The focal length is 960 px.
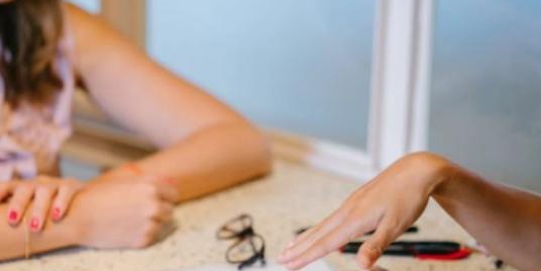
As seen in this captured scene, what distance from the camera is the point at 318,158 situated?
165 centimetres

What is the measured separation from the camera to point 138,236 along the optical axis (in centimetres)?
123

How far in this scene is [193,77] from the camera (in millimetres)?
1967

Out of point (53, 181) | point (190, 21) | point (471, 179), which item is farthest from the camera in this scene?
point (190, 21)

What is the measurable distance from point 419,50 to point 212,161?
0.36 meters

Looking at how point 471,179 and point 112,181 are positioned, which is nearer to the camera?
point 471,179

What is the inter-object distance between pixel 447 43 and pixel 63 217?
2.07 ft

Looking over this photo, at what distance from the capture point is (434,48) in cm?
146

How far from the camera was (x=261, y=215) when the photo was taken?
1371 millimetres

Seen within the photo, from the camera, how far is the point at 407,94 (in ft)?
4.89

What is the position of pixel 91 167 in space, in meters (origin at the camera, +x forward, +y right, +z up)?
(1.88, -0.35, -0.06)

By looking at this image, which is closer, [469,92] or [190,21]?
[469,92]

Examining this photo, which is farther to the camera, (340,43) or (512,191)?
(340,43)

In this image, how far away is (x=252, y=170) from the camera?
4.96 ft

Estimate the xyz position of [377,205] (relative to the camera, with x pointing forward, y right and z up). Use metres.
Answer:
(0.98, 0.11, -0.07)

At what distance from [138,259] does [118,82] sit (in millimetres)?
394

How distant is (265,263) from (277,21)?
653mm

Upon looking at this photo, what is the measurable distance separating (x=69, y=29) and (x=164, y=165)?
0.91 feet

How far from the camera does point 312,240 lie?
3.24 feet

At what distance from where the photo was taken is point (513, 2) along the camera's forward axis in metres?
1.35

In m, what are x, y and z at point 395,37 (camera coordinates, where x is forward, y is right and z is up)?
(1.48, 0.19, 0.15)

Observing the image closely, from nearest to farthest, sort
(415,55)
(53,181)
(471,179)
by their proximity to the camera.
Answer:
(471,179) < (53,181) < (415,55)

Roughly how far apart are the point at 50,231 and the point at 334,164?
577 millimetres
